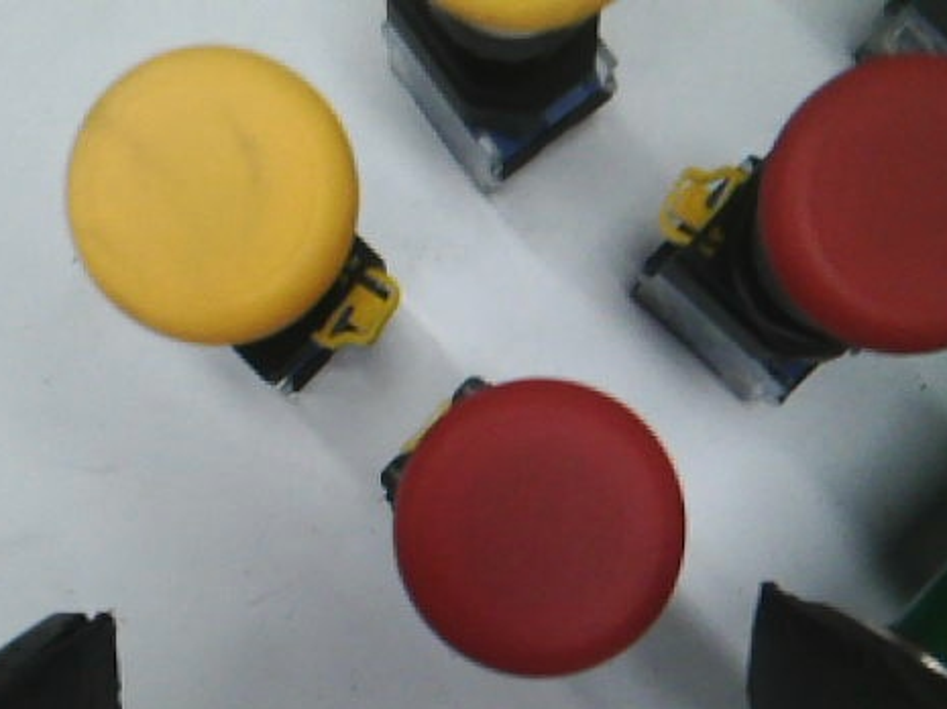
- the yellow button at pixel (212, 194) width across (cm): 3.7
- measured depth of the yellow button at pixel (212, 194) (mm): 129
